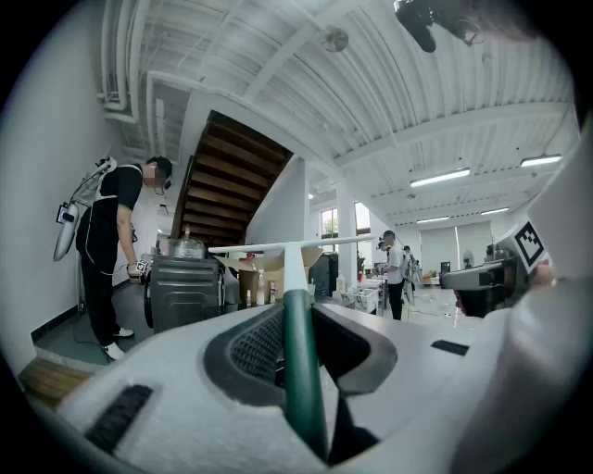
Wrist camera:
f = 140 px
I wonder if point [227, 153] is further away from the camera than point [397, 272]. nope
From the camera, how far is point [416, 307]? about 2.44 m
Please compare point [321, 265] and point [306, 350] and say which is nearer to the camera. point [306, 350]
Compute the depth of point [218, 233] in camera coordinates. about 2.69 m
What's the distance to point [208, 222] from the camera position? about 2.41 m
Determine the distance from point [208, 222] to point [218, 233]. about 0.36 m
